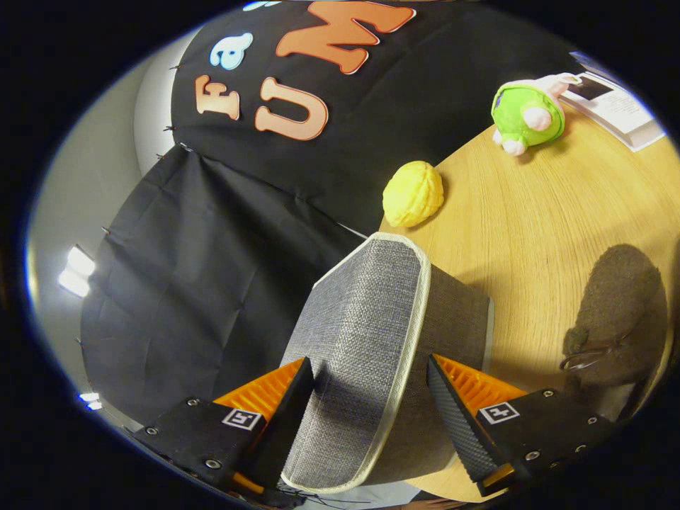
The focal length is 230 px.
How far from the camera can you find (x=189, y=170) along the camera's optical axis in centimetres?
97.7

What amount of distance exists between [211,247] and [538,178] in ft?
3.535

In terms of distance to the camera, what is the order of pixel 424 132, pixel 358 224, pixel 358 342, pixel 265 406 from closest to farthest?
pixel 265 406 < pixel 358 342 < pixel 424 132 < pixel 358 224

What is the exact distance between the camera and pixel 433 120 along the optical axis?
19.50 inches

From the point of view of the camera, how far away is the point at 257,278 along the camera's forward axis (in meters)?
0.889

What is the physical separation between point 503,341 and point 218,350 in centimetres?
97.4

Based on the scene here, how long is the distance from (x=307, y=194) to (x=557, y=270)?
98.9 centimetres

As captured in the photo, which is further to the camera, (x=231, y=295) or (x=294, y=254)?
(x=294, y=254)

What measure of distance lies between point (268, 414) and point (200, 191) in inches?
46.06

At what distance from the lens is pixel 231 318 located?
83.7cm

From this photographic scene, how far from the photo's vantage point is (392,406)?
11.2cm

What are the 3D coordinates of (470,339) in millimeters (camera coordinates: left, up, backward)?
(-122, -92, -181)

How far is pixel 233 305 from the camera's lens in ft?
2.796

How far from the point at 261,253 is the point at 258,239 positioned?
0.071 metres

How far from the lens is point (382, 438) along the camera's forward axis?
9.9 cm

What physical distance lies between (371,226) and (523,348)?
92.3 cm

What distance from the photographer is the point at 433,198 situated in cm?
42.2

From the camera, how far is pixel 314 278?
964 millimetres

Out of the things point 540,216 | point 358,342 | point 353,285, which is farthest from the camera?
point 540,216

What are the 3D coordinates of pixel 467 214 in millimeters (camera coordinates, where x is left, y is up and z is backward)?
(-219, 85, -357)

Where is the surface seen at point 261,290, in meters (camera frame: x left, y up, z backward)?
(0.314, -0.159, -0.880)

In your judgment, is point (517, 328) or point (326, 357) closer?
point (326, 357)
